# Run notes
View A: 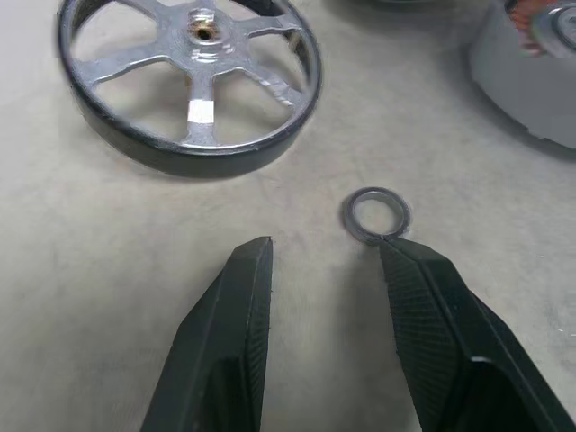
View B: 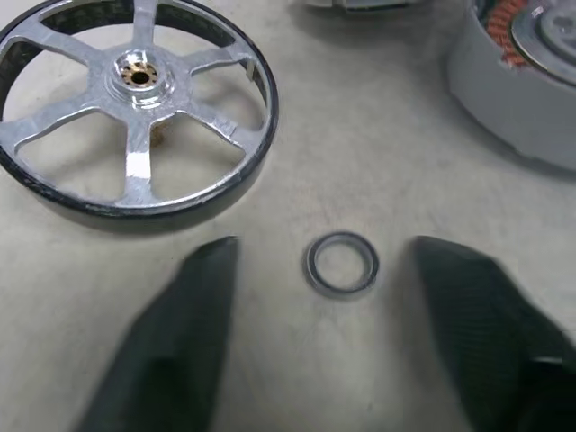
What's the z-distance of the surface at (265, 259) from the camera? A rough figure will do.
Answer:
It's roughly 10 centimeters from the lens.
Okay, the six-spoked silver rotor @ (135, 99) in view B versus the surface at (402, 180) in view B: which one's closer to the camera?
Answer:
Looks like the six-spoked silver rotor @ (135, 99) in view B.
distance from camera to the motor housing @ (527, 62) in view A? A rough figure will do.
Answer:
Its depth is about 11 centimeters.
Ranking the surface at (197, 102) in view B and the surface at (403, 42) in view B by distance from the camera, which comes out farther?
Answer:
The surface at (403, 42) in view B is farther.
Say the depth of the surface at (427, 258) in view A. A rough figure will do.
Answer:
The depth is 10 centimeters.
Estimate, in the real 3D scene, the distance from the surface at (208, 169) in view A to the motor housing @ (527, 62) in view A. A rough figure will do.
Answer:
That's roughly 11 centimeters.
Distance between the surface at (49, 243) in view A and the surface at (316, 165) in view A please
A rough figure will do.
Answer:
approx 8 centimeters
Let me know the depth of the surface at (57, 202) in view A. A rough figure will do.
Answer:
About 10 centimeters from the camera.
